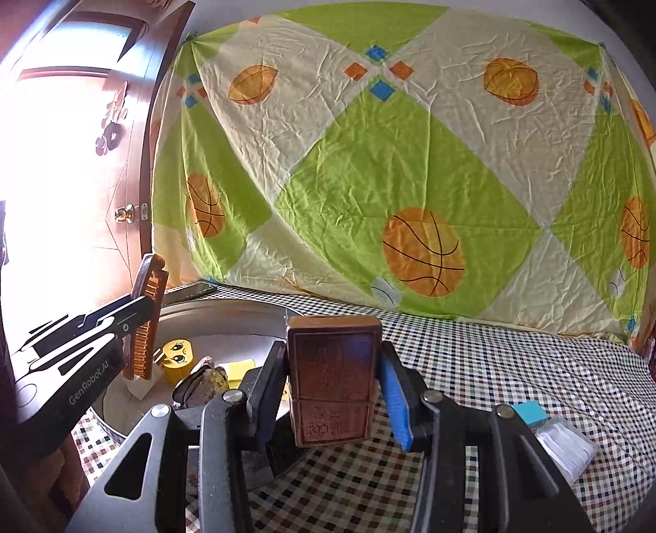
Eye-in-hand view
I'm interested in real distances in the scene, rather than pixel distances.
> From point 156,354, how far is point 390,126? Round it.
49 cm
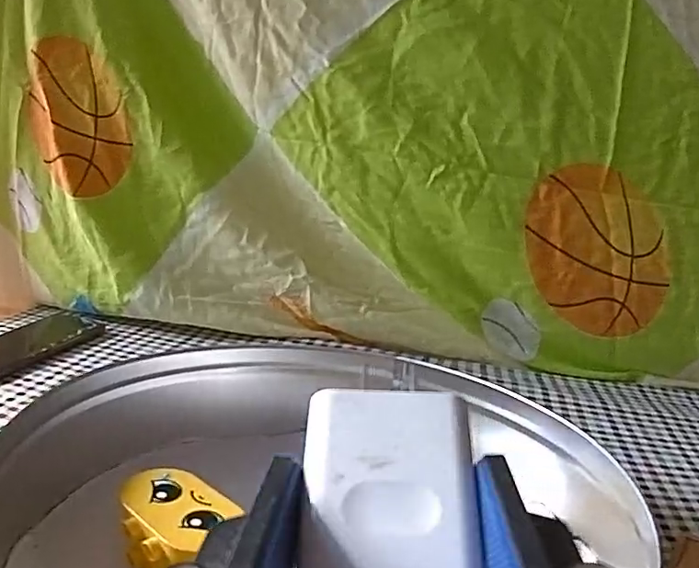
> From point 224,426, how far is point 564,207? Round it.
34 cm
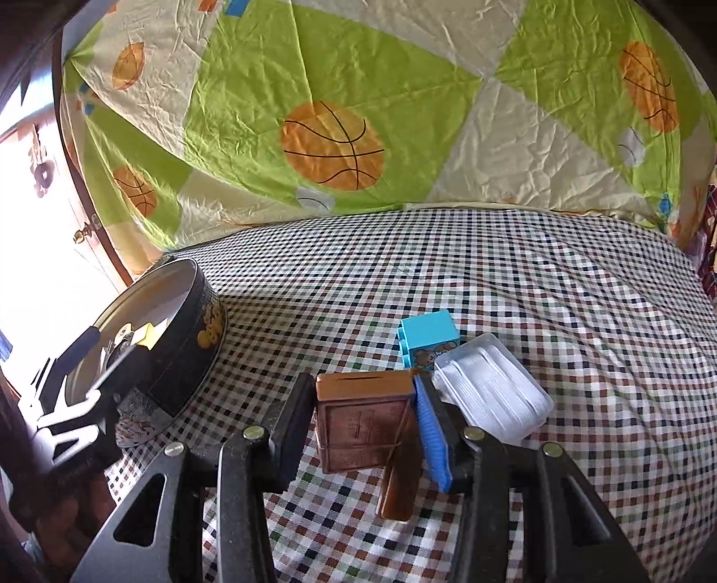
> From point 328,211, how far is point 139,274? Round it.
65 cm
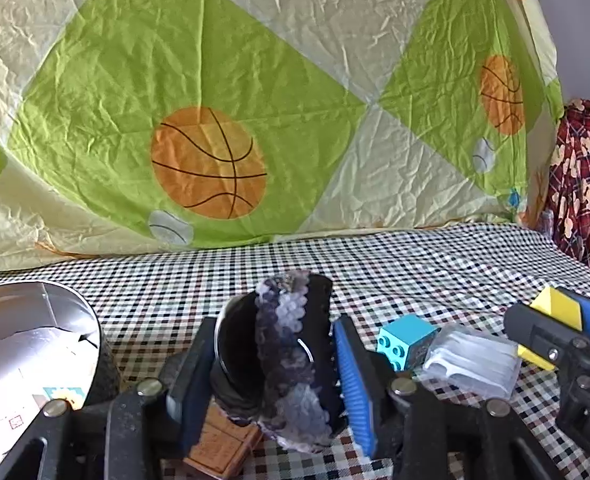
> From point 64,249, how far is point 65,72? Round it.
26 cm
